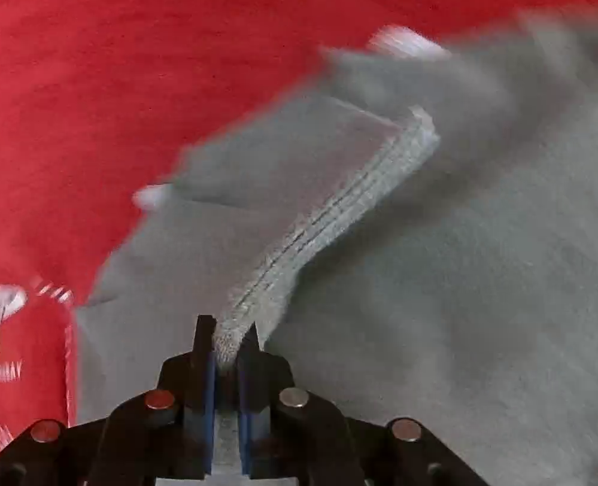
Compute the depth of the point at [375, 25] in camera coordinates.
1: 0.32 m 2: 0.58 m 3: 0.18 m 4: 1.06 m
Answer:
3
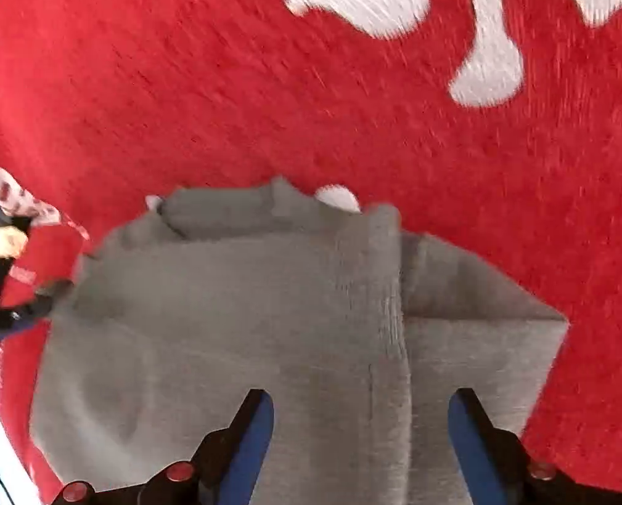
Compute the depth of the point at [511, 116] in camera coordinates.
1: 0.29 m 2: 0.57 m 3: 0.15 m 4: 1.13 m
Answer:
3
